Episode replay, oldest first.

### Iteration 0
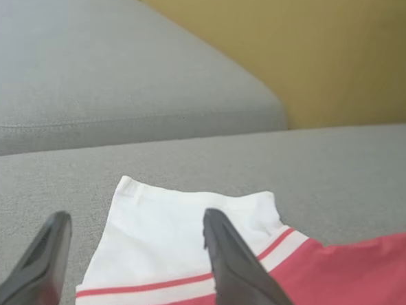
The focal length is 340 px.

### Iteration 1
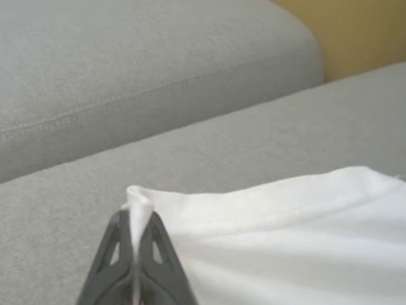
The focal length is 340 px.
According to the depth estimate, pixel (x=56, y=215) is 21.6 cm from the camera.
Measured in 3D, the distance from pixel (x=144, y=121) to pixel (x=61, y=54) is 13.1 cm.
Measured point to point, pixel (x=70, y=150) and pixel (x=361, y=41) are 46.3 cm apart.
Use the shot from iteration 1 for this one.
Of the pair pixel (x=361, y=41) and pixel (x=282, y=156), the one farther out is pixel (x=361, y=41).
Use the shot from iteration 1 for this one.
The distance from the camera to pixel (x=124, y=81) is 39.7 cm.
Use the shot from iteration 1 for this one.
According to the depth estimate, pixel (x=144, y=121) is 40.4 cm from the camera.
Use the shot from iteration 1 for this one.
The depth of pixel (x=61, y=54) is 40.0 cm.
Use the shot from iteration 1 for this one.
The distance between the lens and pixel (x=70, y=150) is 36.1 cm.
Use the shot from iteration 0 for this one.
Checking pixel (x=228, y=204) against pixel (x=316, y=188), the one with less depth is pixel (x=228, y=204).
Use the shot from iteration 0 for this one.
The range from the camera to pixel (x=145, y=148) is 37.5 cm.
